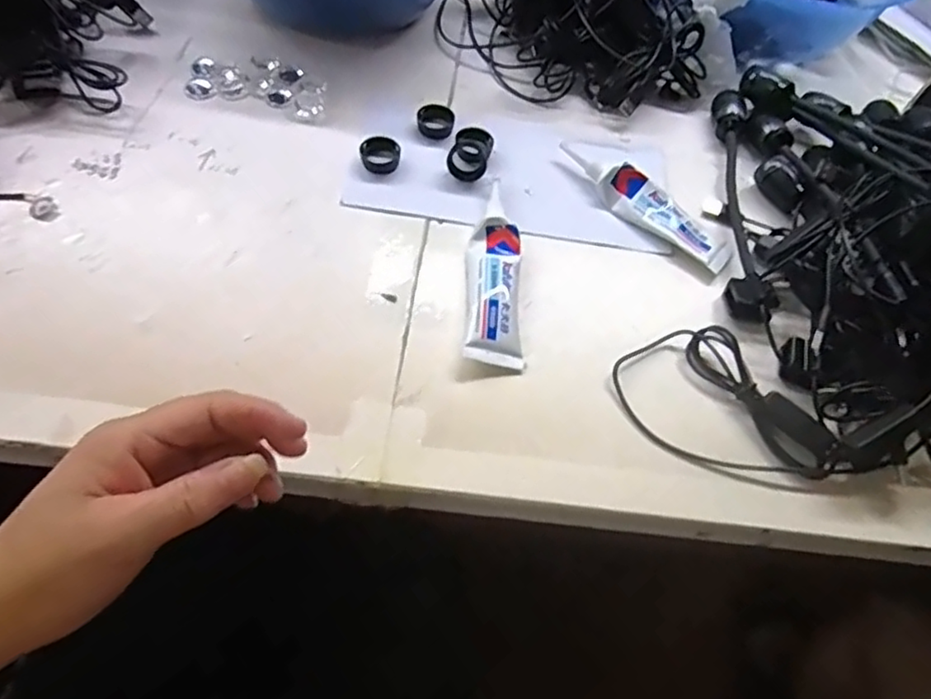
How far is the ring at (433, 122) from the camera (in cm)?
49.4
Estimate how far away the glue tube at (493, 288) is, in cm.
41.8
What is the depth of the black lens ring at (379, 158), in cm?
46.6
